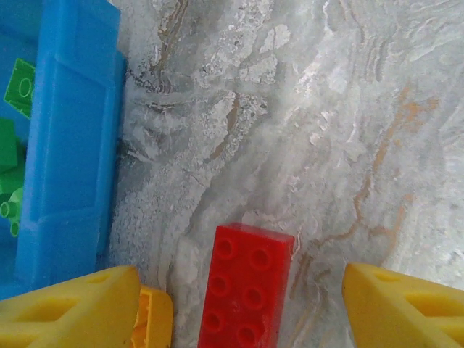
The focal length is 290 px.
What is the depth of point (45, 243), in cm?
12.6
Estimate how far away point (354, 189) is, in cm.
12.1
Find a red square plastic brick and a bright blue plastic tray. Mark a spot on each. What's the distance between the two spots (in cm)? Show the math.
Red square plastic brick: pixel (251, 257), depth ≈ 11.7 cm
Bright blue plastic tray: pixel (67, 38), depth ≈ 12.7 cm
Gap in the image plane ≈ 12.6 cm
Depth gap = 12.7 − 11.7 = 1.0 cm
Total distance = √(gap in the image plane² + depth gap²) = √(12.6² + 1.0²) = 12.6 cm
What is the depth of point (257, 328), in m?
0.116
